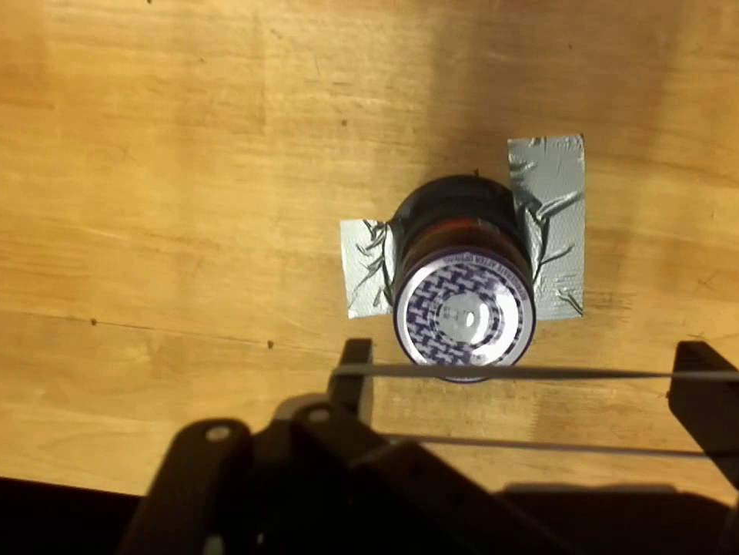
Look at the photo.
(1) How far are the point at <542, 193> and the point at <356, 122> from each other in centimeters? Just the number.
Solution: 13.1
(2) How far into the scene is the point at <542, 193>, counting from the camera in centimeters? Just the number.
Solution: 36.5
(3) how far apart the point at <636, 227> and the point at <128, 415>
Measure in centimeters. Just the number.
Solution: 40.0
(4) How far into the scene is the point at <470, 186>, counting from the camera in centimeters? Just the number.
Solution: 36.5
(5) Camera distance of the point at <356, 122> in centimeters? Just the number.
Solution: 37.2
(6) Camera distance of the point at <121, 97> in centimeters? Just the number.
Solution: 39.0
